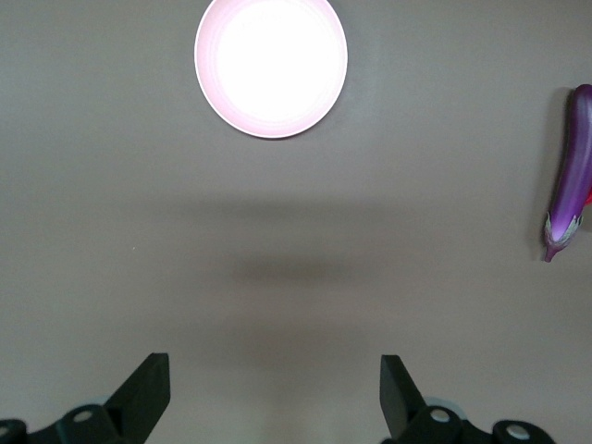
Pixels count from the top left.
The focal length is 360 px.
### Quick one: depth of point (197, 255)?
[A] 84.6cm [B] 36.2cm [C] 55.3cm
[C] 55.3cm

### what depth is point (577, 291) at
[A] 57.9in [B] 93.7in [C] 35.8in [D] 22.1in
[D] 22.1in

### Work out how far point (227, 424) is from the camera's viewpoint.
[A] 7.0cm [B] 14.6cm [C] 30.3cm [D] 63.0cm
[D] 63.0cm

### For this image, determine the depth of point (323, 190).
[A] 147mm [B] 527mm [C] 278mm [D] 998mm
[B] 527mm

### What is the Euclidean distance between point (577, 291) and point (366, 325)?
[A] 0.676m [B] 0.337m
[B] 0.337m

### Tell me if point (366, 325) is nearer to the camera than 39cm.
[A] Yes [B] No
[B] No

